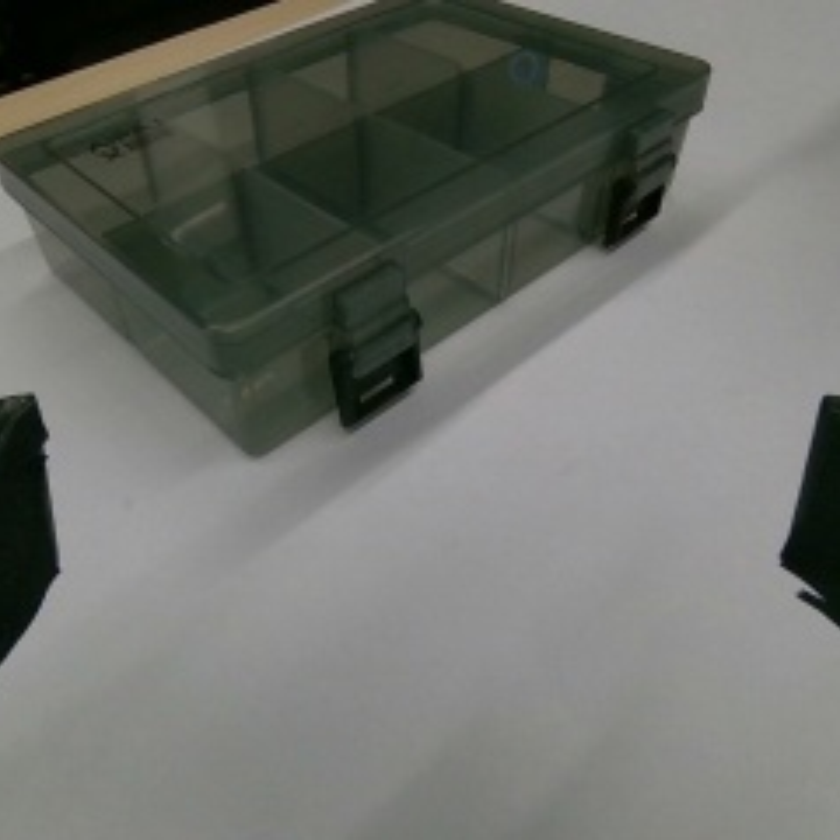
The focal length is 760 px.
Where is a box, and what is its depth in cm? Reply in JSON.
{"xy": [299, 204], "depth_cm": 20.7}
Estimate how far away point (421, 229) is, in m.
0.19
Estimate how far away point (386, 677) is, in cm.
15.7
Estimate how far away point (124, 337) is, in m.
0.24
